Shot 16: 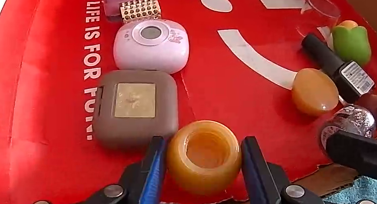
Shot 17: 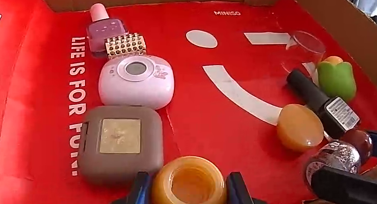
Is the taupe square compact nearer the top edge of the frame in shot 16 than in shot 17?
yes

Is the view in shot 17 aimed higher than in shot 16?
yes

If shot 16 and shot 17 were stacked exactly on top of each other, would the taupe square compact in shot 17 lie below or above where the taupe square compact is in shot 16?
below

